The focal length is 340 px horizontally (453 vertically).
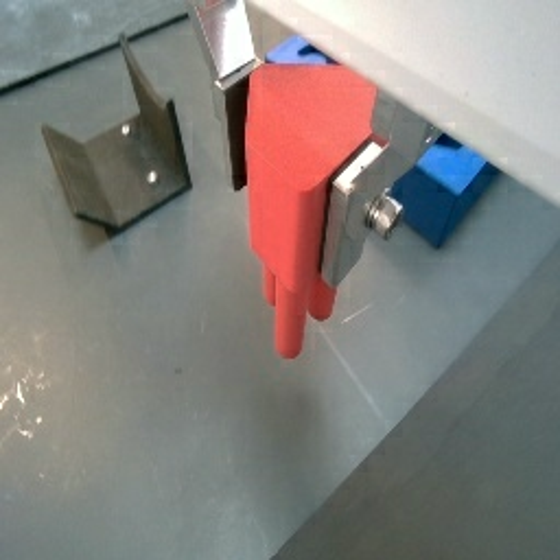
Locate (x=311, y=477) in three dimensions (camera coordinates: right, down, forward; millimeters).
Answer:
(25, 96, 220)

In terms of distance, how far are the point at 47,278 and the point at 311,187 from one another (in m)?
0.29

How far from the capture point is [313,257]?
0.13 m

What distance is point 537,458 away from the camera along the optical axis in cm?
15.7

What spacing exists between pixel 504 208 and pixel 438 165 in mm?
97

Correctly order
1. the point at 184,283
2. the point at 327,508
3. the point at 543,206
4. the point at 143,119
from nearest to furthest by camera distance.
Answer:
the point at 327,508 < the point at 184,283 < the point at 543,206 < the point at 143,119

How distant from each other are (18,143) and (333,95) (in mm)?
423

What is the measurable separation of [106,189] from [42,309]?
107 millimetres

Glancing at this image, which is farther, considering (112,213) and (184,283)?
(112,213)

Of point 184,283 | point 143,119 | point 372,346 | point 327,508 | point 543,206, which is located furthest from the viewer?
point 143,119

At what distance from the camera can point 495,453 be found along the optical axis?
0.17 m

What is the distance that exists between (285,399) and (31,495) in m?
0.17

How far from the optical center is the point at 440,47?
60mm

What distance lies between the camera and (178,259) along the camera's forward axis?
30.6 cm

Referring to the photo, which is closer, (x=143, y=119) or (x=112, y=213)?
(x=112, y=213)

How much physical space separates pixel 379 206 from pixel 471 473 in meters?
0.12

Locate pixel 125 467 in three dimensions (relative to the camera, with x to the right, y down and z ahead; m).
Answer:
(-0.099, 0.094, 0.227)

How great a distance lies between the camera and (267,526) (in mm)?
209

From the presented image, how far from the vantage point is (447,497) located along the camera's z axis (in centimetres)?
16.6

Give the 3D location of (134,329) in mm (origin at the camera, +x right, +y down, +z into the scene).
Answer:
(-112, 30, 275)

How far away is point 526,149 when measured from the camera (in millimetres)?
56

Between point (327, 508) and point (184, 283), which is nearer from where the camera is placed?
point (327, 508)

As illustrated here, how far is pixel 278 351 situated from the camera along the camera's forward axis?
182mm
